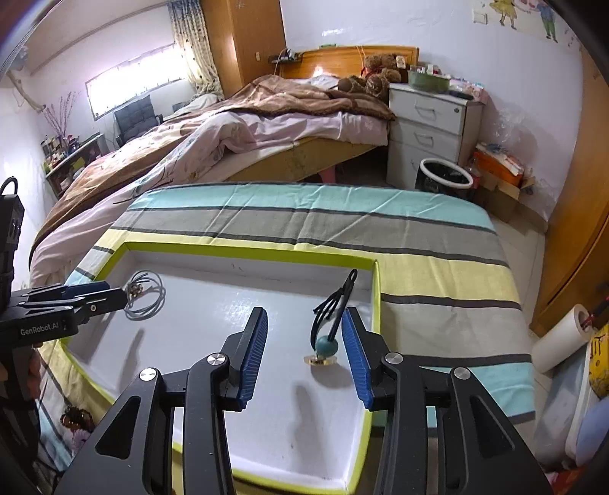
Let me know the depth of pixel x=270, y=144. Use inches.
Roughly 30.8 in.

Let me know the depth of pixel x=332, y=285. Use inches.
Roughly 7.2 in.

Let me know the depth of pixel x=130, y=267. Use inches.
Roughly 9.1 in.

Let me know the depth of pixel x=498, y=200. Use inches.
Roughly 35.4 in.

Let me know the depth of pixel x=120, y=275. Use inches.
Roughly 8.5 in.

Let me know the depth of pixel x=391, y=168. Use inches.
Roughly 45.1 in.

